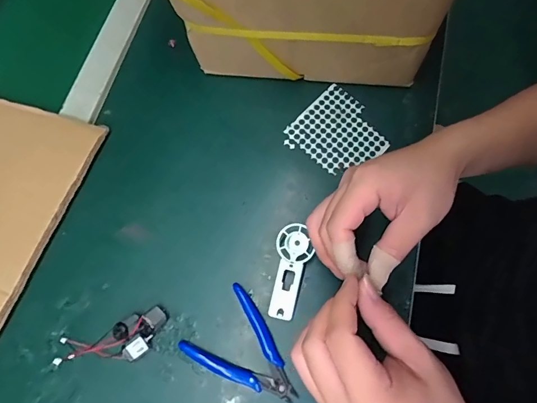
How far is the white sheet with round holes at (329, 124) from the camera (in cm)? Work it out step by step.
Edges: (322, 93), (381, 155)
Real span ≈ 10.4 cm
Span in pixels = √((381 - 322)² + (155 - 93)²) = 86 px
Focal length ≈ 400 px
Depth = focal length · real span / span in pixels = 400 · 10.4 / 86 = 48.4 cm
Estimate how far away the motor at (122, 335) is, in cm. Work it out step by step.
Edges: (52, 362), (165, 323)
Real span ≈ 11.6 cm
Span in pixels = √((165 - 52)² + (362 - 323)²) = 120 px
Depth = focal length · real span / span in pixels = 400 · 11.6 / 120 = 38.7 cm
